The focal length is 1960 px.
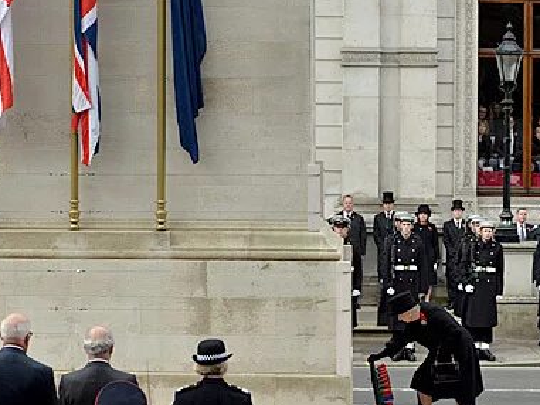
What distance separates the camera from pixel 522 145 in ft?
115

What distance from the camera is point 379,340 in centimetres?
2887

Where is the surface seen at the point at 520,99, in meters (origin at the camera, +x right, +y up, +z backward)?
(4.48, 1.83, -35.05)

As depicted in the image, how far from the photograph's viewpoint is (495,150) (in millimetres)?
34644

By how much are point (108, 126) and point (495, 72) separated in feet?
61.5

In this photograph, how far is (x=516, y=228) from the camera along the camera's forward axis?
3048 centimetres

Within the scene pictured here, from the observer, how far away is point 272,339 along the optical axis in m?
16.3

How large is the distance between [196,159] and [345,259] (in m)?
1.70

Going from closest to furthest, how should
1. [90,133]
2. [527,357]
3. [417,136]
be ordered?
[90,133], [527,357], [417,136]

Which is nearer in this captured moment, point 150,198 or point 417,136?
point 150,198

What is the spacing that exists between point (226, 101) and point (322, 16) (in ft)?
54.3

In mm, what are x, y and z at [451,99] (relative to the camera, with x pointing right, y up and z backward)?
(3135, 1775, -33905)

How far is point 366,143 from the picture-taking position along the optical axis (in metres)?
33.1

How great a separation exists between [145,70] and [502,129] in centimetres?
1894

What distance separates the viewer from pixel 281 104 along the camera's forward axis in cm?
1671

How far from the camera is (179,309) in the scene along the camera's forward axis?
16444mm

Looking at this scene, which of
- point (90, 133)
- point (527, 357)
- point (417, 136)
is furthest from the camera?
point (417, 136)

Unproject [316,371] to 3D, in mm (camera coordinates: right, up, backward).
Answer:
(391, -1416, -16336)

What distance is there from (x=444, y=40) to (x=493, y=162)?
96.4 inches

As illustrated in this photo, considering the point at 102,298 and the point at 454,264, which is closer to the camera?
the point at 102,298

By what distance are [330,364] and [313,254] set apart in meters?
0.94

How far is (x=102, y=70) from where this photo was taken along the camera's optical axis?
54.8ft
